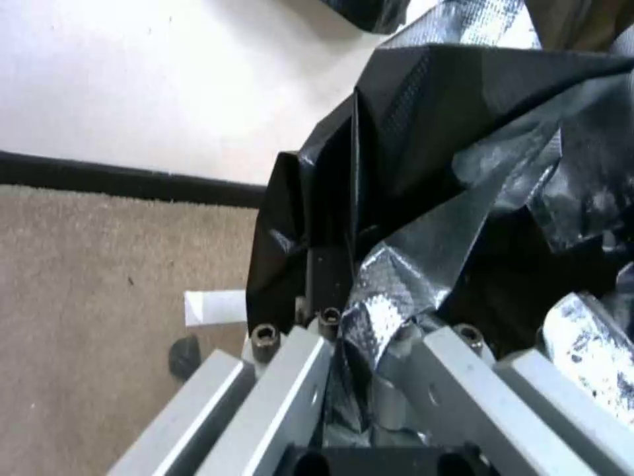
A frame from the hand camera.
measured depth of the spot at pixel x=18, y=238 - 51 centimeters
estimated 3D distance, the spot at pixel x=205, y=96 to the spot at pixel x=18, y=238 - 35 centimeters
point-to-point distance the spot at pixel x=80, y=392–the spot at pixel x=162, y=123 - 33 centimeters
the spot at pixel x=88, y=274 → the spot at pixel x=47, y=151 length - 16 centimeters
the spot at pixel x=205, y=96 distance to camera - 52 centimeters
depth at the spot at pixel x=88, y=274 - 53 centimeters
